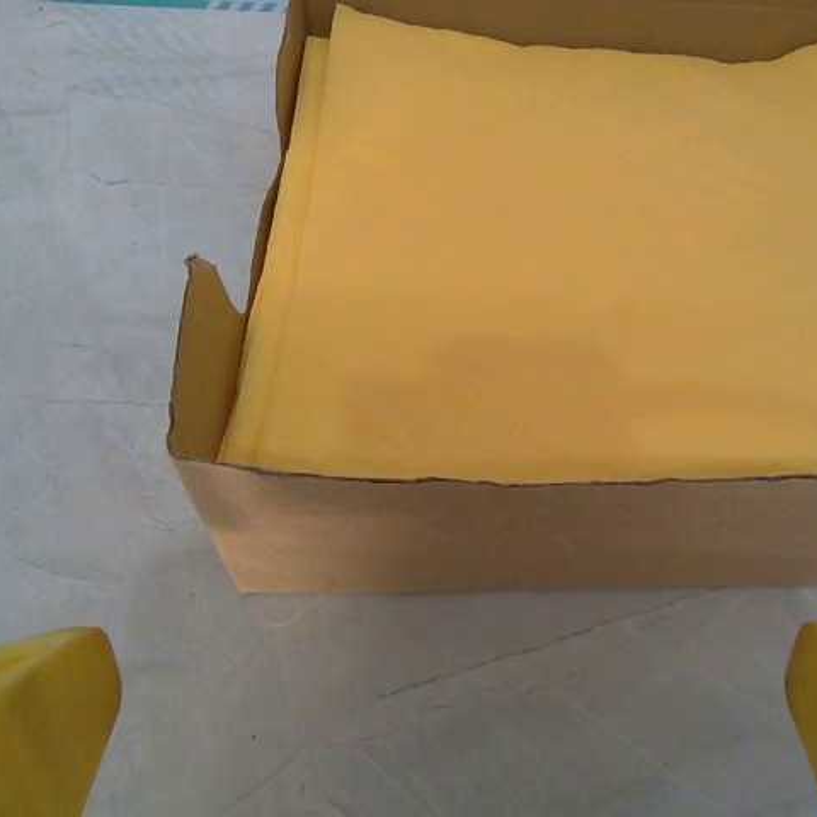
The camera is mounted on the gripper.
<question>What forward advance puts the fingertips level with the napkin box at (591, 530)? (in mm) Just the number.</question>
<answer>38</answer>
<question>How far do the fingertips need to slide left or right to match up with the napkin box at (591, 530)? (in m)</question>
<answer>right 0.03</answer>
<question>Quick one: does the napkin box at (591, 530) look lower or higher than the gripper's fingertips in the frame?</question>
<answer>higher</answer>
